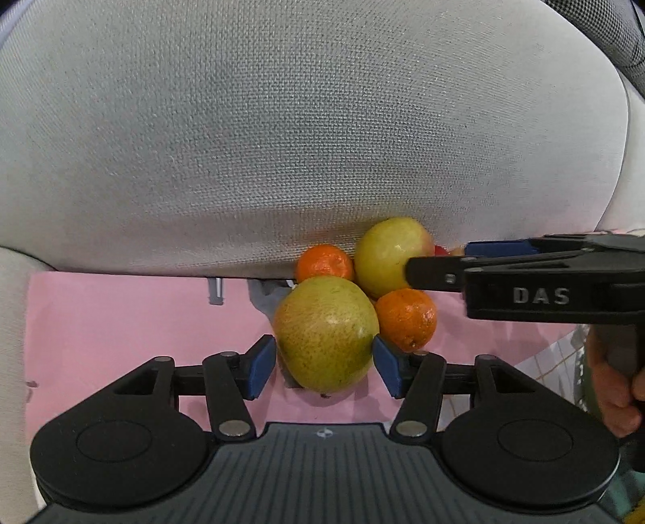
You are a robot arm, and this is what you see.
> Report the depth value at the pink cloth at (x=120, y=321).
17.7 cm
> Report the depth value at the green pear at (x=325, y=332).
14.0 cm
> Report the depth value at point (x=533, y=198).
26.7 cm
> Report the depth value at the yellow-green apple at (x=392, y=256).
20.2 cm
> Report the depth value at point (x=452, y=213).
24.9 cm
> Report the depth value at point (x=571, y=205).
29.7 cm
